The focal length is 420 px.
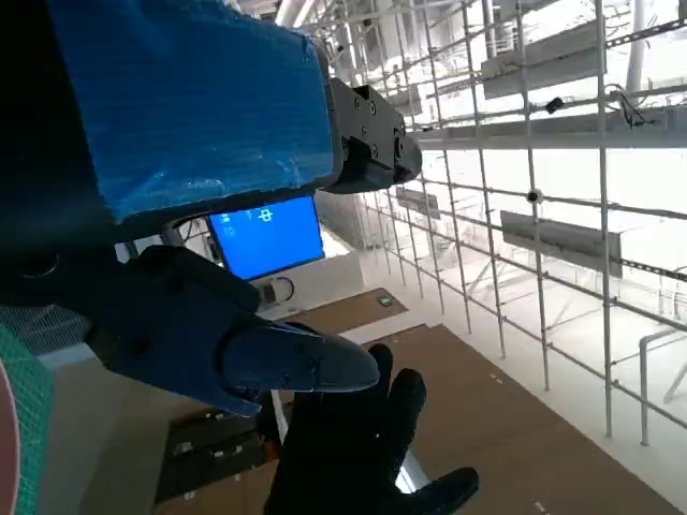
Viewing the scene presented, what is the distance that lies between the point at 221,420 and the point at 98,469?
1293 mm

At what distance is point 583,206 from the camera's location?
277.2 cm

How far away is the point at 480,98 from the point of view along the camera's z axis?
130.69 inches

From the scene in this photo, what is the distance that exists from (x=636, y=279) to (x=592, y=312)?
36.1 cm

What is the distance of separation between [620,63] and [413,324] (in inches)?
103.90

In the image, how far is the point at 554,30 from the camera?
2535mm

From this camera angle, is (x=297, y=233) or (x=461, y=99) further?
(x=461, y=99)

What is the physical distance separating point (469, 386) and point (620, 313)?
1141 mm

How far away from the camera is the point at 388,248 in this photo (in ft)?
17.428

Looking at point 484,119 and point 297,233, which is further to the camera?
point 484,119

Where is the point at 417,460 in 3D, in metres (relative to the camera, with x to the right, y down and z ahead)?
(0.445, 1.195, 2.494)

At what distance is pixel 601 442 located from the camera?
2.508 metres

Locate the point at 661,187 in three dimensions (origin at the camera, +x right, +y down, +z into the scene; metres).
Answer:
(1.782, -0.408, 2.325)

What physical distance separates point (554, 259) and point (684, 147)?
4.304ft

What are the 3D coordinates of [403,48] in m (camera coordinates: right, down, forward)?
(0.592, -2.059, 4.074)

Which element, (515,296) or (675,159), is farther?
(515,296)

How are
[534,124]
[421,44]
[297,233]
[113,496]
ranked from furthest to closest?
[421,44]
[534,124]
[113,496]
[297,233]

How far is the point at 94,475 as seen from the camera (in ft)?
6.069

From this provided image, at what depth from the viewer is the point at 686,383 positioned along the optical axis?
8.274 feet

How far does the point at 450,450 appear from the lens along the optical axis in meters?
2.539

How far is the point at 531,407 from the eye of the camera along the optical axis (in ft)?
9.057

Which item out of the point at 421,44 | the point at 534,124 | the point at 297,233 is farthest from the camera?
the point at 421,44

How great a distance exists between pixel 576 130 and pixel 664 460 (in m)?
1.956
